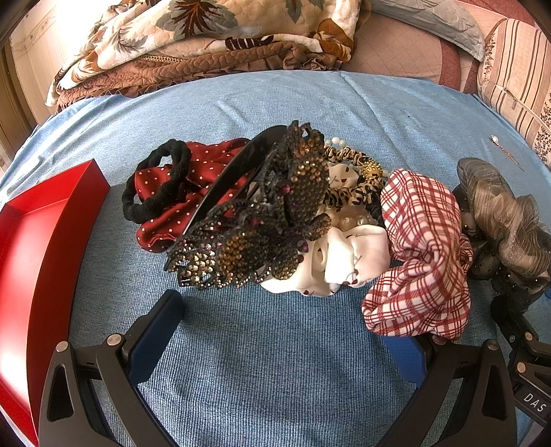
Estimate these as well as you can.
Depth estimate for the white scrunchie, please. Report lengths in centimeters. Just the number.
8.6
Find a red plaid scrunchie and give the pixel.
423,253
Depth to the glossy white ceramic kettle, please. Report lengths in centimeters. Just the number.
not in this picture
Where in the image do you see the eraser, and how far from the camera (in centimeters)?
no eraser in this image
